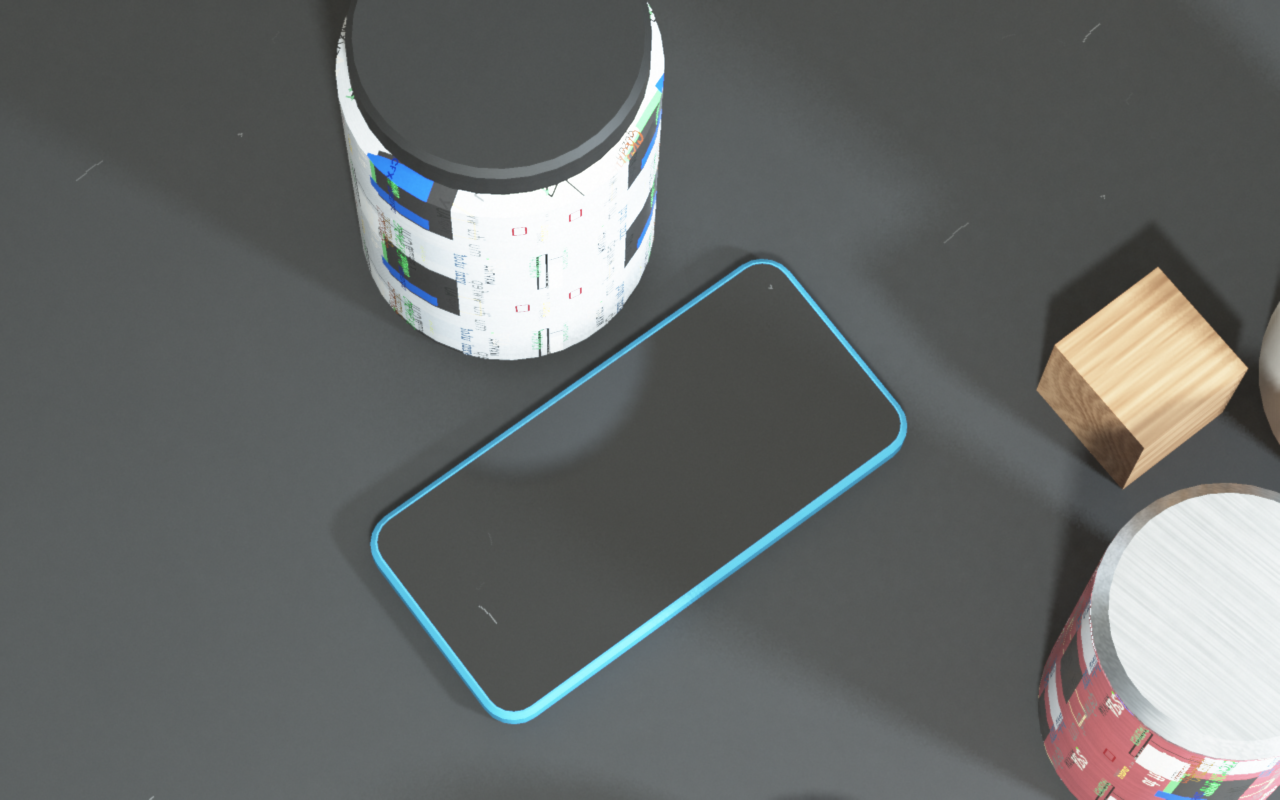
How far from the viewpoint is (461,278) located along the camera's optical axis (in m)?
0.917

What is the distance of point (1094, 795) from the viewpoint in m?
0.922

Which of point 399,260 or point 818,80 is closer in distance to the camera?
point 399,260

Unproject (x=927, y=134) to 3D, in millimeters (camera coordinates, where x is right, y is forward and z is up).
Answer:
(88, 1009, 81)

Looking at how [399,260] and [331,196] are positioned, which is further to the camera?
[331,196]

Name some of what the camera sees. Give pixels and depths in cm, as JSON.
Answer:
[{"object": "phone", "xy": [637, 490], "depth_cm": 96.1}, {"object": "jar", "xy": [503, 163], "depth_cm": 85.4}]

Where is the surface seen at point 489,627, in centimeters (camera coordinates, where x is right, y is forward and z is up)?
(-4.3, 94.7, -6.5)

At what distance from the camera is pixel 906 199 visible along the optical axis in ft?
3.286

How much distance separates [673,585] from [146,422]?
16.4 cm

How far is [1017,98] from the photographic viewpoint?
1013mm

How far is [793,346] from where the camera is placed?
0.977m

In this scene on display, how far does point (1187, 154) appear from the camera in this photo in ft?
3.308

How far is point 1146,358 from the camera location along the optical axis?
3.099ft

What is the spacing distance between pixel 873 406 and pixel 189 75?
234mm

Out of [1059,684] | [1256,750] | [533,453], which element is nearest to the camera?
[1256,750]

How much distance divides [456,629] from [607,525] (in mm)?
53

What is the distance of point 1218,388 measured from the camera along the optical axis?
94.2 centimetres

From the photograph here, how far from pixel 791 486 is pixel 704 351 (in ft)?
0.160
